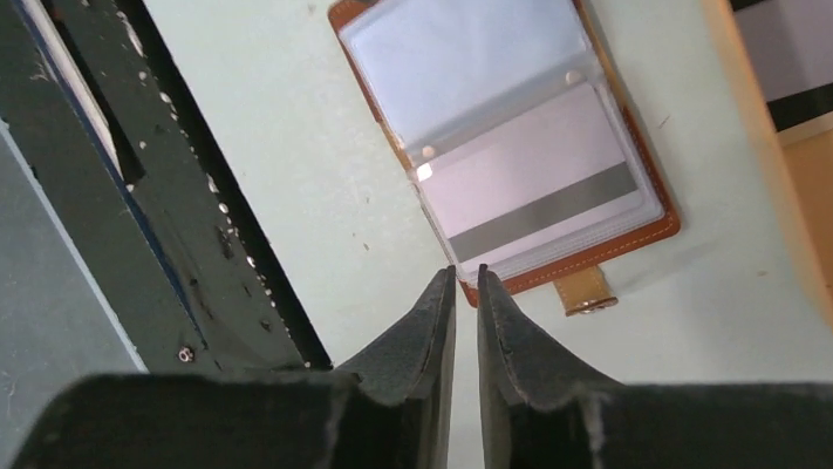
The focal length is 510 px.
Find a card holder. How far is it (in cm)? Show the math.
Location: (482, 65)
Endpoints: (399, 158), (608, 59)
Size in pixels = sqrt((608 - 399)^2 + (158 - 59)^2) = 231 px
Real size: about 10.1 cm
Distance = focal length * real size / size in pixels = 510 * 10.1 / 231 = 22.3 cm
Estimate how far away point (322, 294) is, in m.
0.278
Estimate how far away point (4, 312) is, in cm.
35.6
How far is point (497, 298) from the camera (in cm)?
11.6
